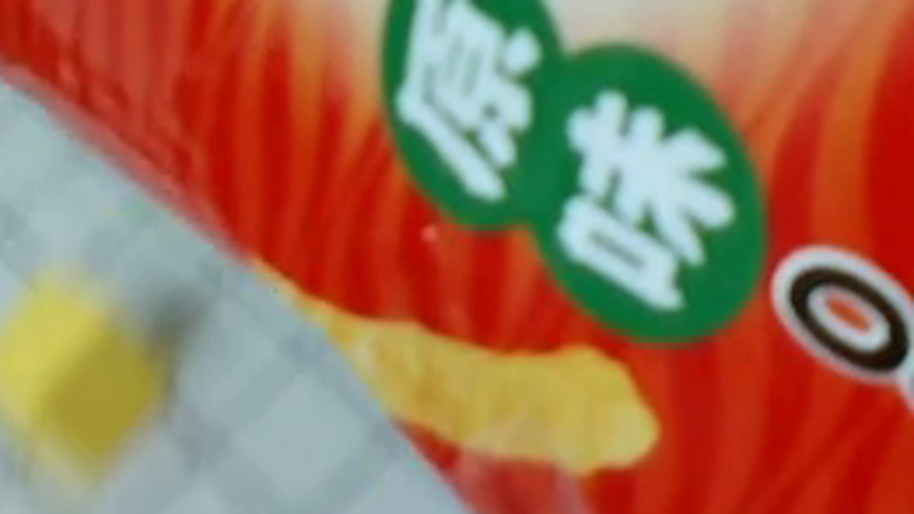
Q1. Not the length, the width: how wide is the yellow cube at (68,375)? Use inches. Spell it out.
A1. Two inches.

Q2. Need depth of the yellow cube at (68,375) from the camera. Use inches. Spell it out.
A2. Twenty-two inches.

